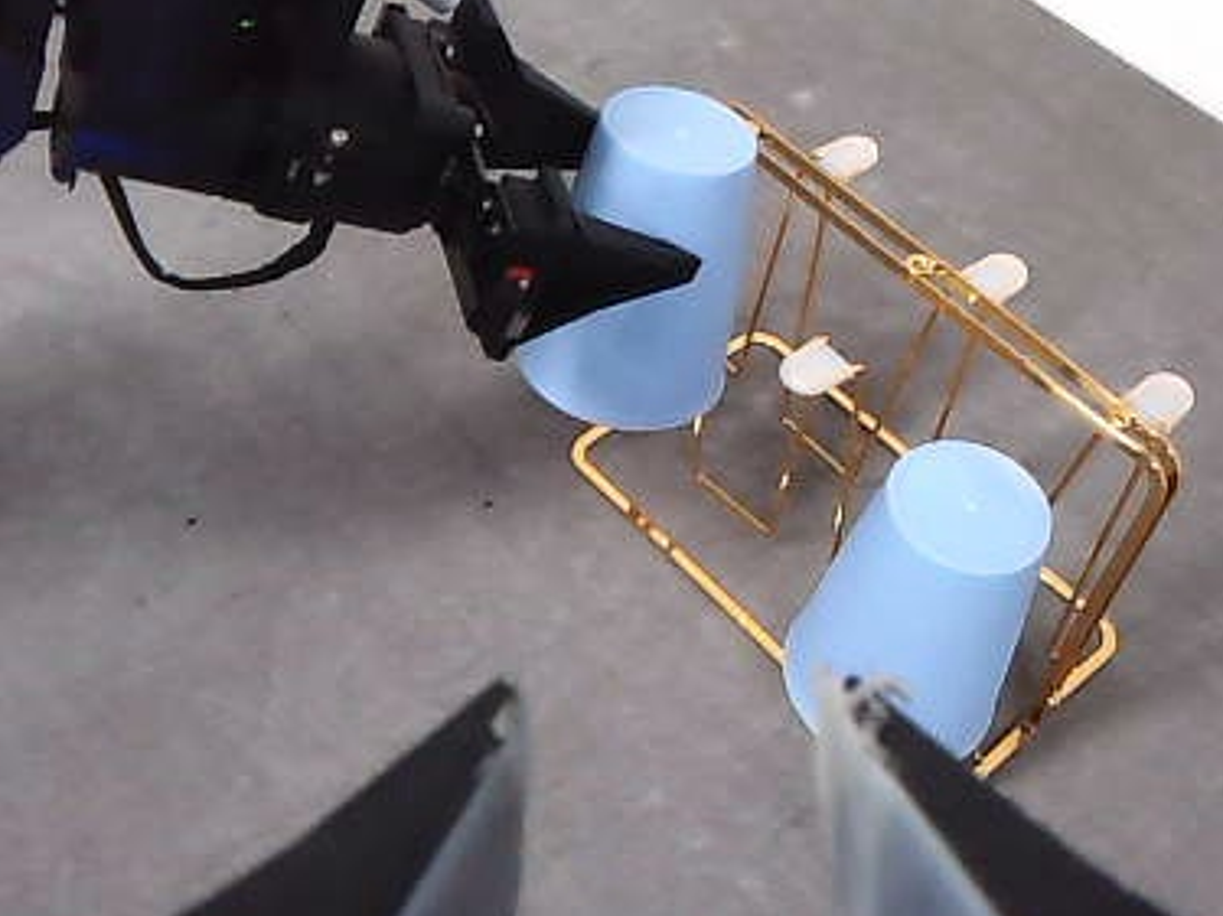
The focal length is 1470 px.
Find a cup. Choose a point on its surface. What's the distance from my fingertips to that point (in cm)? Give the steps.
Where the fingertips would meet: pixel (699, 715), depth ~ 13.4 cm
Cup: pixel (670, 158), depth ~ 47.0 cm
Forward = object depth - fingertip depth = 47.0 - 13.4 = 33.6 cm
Right of the fingertips ~ -1.0 cm
Down from the fingertips ~ -11.4 cm
Total distance = sqrt(forward**2 + right**2 + down**2) = sqrt(33.6**2 + (-1.0)**2 + (-11.4)**2) = 35.5 cm
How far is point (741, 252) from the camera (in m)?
0.516
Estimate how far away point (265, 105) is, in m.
0.422
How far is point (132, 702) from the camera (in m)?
0.554
